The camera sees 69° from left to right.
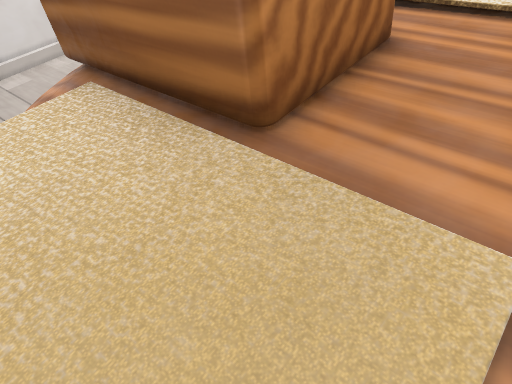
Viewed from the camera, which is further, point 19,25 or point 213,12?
point 19,25

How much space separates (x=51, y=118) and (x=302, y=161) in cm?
27.8

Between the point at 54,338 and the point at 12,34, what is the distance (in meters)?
3.168

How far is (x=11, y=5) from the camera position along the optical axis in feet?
8.492

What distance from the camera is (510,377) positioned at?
184 mm

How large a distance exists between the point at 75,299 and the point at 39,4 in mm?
3214

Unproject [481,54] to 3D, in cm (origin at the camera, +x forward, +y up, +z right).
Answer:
(44.3, 16.3, 26.7)

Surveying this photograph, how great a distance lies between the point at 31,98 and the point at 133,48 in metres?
2.352

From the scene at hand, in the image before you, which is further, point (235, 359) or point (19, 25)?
point (19, 25)

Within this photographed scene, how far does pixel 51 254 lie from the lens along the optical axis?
10.07 inches

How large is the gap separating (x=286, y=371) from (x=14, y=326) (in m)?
0.159

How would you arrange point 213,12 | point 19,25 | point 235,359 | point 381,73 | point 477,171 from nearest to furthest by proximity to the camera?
point 235,359
point 477,171
point 213,12
point 381,73
point 19,25

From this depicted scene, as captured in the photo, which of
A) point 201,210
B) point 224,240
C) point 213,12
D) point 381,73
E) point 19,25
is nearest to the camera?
point 224,240

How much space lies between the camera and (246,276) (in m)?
0.225

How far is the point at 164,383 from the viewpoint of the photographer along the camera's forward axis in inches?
7.23

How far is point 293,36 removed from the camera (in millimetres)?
342

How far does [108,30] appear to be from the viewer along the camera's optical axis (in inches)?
17.73

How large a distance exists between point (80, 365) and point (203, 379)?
6.7 cm

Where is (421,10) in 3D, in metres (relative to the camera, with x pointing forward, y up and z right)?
(0.575, 0.279, 0.254)

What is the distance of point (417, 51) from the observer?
0.468 metres

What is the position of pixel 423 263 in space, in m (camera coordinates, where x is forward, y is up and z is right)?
(0.219, -0.042, 0.098)

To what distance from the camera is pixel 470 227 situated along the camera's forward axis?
0.835ft
